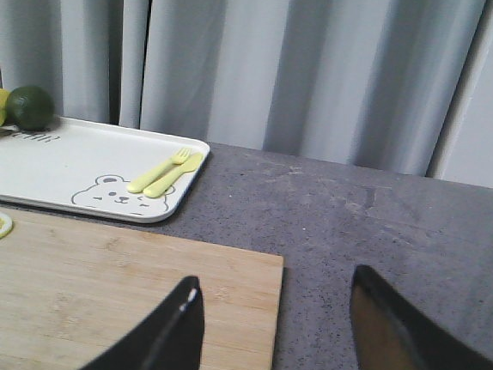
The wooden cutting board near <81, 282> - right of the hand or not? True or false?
False
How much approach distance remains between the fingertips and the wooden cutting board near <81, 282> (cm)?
About 22.0 centimeters
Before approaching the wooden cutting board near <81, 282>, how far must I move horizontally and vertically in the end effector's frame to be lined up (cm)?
17.1 centimeters left, 13.7 centimeters down
